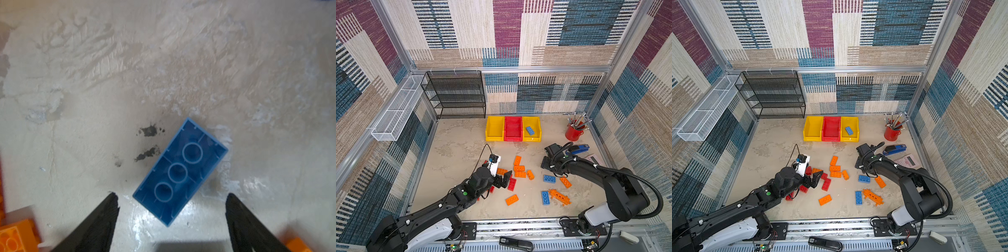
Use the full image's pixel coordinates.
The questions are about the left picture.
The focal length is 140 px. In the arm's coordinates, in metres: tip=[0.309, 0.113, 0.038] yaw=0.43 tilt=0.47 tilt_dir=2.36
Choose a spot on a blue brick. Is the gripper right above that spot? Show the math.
Blue brick: at (180, 172)
Spot straight below the gripper: (172, 198)
Gap right in the picture ≈ 0.005 m
Gap up in the picture ≈ 0.016 m
Picture right, in the arm's axes = (cos(yaw), sin(yaw)) = (cos(0.43), sin(0.43)) = (0.909, 0.417)
Picture up, in the arm's axes = (-sin(yaw), cos(yaw)) = (-0.417, 0.909)
Move = gap right * picture right + gap up * picture up = 0.005 * (0.909, 0.417) + 0.016 * (-0.417, 0.909) = (-0.002, 0.017) m
Target = tip + move = (0.309, 0.113) + (-0.002, 0.017) = (0.307, 0.130) m
Distance to move = sqrt((-0.002)^2 + 0.017^2) = 0.017 m
Lined up (within 0.02 m)? 0.017 < 0.02, so yes
